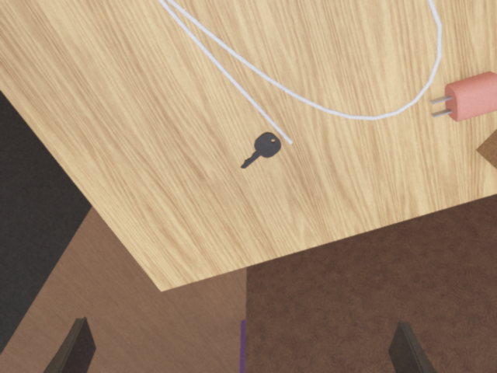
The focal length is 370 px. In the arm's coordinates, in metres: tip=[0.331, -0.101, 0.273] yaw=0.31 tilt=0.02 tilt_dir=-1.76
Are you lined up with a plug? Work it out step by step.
Plug: pixel (469, 97)
Spot straight below the gripper: (249, 98)
Error right in the picture ≈ 0.179 m
Error up in the picture ≈ 0.013 m
Picture right, in the arm's axes = (cos(yaw), sin(yaw)) = (cos(0.31), sin(0.31)) = (0.952, 0.305)
Picture up, in the arm's axes = (-sin(yaw), cos(yaw)) = (-0.305, 0.952)
Move = error right * picture right + error up * picture up = 0.179 * (0.952, 0.305) + 0.013 * (-0.305, 0.952) = (0.166, 0.067) m
Target = tip + move = (0.331, -0.101) + (0.166, 0.067) = (0.497, -0.034) m
Length of the move = sqrt(0.166^2 + 0.067^2) = 0.179 m
Lined up (within 0.02 m)? 0.179 >= 0.02, so no
